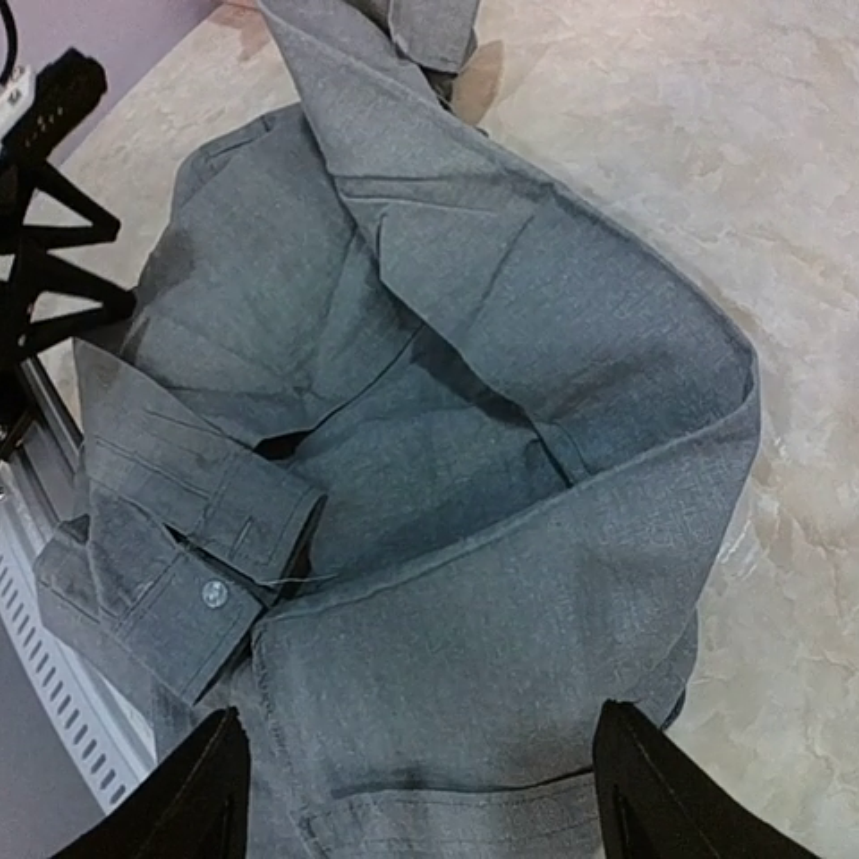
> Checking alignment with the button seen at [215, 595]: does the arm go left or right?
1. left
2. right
1
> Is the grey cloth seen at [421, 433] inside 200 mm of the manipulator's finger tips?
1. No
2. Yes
2
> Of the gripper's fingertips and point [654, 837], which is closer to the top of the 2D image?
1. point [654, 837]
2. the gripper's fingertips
2
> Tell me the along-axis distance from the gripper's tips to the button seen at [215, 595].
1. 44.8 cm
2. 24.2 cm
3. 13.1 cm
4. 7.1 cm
3
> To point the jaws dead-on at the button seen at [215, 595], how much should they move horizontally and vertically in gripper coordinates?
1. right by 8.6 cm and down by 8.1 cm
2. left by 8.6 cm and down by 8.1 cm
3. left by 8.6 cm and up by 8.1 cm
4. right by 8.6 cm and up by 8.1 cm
2
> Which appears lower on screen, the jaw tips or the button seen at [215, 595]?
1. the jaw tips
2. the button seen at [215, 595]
1
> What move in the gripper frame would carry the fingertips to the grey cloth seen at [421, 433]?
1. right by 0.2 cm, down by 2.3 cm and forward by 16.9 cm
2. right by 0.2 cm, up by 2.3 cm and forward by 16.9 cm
1
